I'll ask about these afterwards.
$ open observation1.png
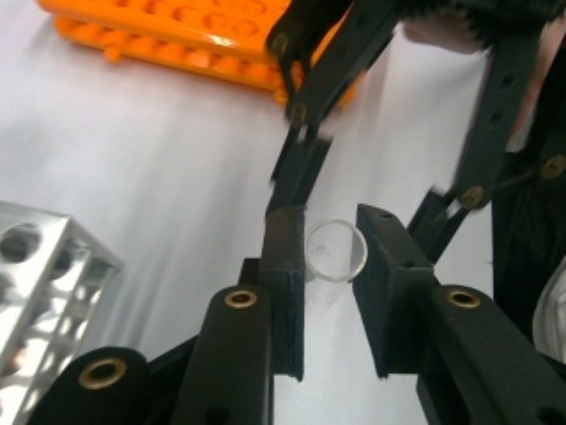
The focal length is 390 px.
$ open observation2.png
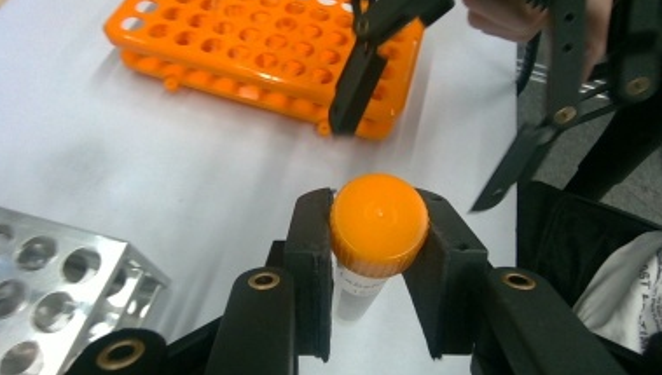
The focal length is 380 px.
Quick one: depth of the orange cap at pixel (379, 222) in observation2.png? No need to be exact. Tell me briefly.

89 millimetres or so.

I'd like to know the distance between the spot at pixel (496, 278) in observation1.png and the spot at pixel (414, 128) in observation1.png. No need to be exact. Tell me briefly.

Looks like 194 millimetres.

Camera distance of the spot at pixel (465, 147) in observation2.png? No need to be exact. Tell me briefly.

I'd estimate 331 millimetres.

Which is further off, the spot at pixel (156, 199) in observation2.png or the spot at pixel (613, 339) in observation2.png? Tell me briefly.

It's the spot at pixel (613, 339) in observation2.png.

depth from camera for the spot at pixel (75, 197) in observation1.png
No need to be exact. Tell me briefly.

Close to 263 millimetres.

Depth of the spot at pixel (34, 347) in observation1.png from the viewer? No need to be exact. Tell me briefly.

I'd estimate 183 millimetres.

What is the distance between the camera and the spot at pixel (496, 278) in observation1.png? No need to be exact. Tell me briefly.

About 383 millimetres from the camera.

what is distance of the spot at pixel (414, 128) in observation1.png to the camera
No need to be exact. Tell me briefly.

Approximately 300 millimetres.

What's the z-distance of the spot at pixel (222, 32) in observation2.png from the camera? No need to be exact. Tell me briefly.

316 millimetres, roughly.

